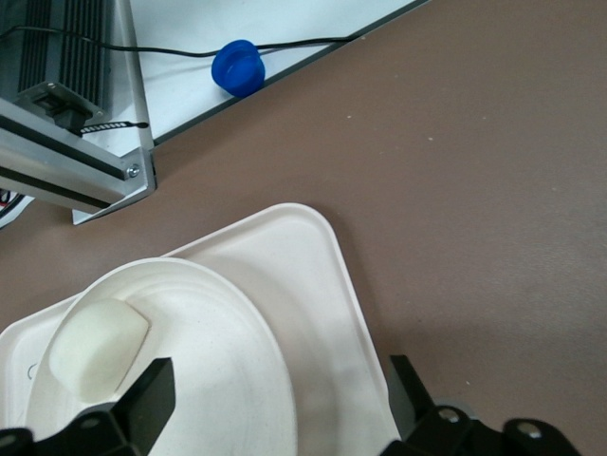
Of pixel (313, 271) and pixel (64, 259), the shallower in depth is pixel (313, 271).
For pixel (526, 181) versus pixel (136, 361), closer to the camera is pixel (526, 181).
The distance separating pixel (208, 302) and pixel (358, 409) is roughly 12 cm.
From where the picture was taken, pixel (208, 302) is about 25 cm away.
